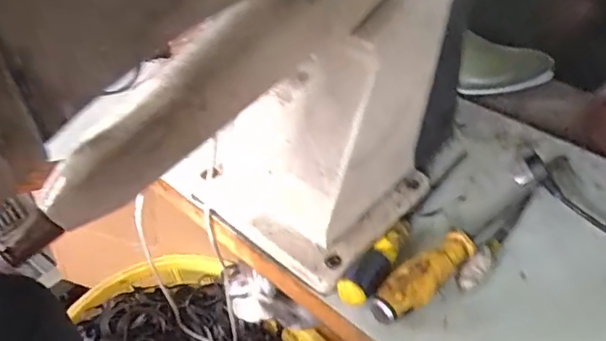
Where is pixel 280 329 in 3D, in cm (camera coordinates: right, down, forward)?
(-4.4, 30.7, 95.7)

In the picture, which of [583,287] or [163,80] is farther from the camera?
[583,287]

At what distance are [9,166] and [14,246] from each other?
10.2 centimetres

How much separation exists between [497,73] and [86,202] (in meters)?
0.639

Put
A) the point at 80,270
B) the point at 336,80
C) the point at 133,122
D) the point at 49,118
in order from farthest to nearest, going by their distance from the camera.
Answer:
the point at 80,270
the point at 336,80
the point at 133,122
the point at 49,118

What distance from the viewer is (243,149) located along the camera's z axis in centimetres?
51.4

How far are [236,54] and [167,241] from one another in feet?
2.456

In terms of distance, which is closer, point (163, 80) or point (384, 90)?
point (163, 80)

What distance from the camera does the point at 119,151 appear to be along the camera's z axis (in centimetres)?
31.1

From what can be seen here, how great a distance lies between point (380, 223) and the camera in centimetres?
48.1

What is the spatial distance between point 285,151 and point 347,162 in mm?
68

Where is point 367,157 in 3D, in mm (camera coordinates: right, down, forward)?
(58, -11, 442)

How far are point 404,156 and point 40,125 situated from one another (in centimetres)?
35.1

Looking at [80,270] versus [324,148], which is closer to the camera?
[324,148]

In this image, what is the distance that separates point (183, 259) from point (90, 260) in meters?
0.391

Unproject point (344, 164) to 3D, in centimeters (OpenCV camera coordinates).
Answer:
(3.6, -0.5, 42.3)

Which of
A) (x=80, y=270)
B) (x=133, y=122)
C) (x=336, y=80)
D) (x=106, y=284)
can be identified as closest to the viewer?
(x=133, y=122)

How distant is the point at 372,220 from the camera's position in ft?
1.582

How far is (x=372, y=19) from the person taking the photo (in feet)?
1.286

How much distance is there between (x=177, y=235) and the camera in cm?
100.5

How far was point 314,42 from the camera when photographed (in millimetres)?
378

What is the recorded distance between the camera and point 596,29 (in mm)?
1450

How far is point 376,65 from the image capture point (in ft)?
1.273
